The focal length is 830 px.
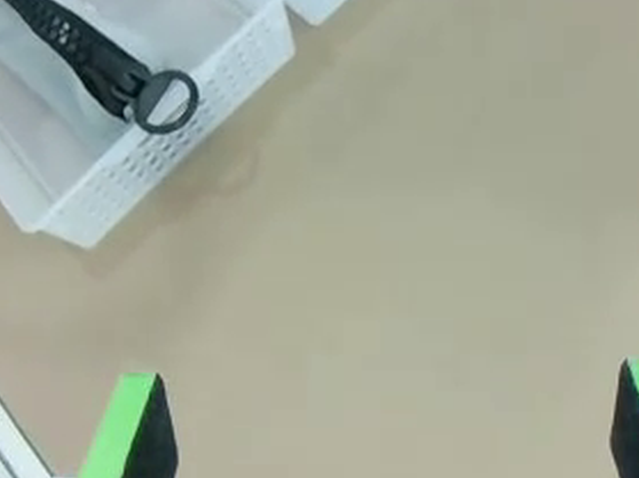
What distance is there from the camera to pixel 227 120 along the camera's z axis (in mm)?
545

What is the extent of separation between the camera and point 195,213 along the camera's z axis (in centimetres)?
53.0

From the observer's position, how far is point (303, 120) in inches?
20.99

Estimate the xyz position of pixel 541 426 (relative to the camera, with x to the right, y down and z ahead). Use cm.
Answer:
(12.1, 10.6, 44.2)

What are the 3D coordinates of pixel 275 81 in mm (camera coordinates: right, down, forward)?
(-30, -104, 547)

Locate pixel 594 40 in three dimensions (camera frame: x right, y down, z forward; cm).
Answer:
(17.7, -12.7, 50.5)

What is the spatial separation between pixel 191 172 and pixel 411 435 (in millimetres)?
220

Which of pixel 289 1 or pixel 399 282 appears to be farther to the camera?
pixel 289 1

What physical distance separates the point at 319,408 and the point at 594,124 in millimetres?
237

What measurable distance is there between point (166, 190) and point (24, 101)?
0.487 feet

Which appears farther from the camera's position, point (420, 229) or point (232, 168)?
point (232, 168)

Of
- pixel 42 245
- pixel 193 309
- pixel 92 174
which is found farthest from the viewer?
pixel 42 245

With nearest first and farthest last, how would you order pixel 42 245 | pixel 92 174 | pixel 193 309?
pixel 92 174 < pixel 193 309 < pixel 42 245

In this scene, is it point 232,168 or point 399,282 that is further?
point 232,168

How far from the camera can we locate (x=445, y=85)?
51.8cm

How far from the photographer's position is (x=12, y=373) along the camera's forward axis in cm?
52.4

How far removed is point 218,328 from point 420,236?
0.133 meters

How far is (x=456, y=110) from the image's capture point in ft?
1.676

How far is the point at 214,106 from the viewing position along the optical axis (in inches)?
20.43

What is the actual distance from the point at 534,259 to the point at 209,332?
0.651 feet

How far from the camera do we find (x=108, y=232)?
1.767 ft

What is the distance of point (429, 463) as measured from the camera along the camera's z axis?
450 millimetres

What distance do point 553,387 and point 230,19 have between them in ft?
1.078
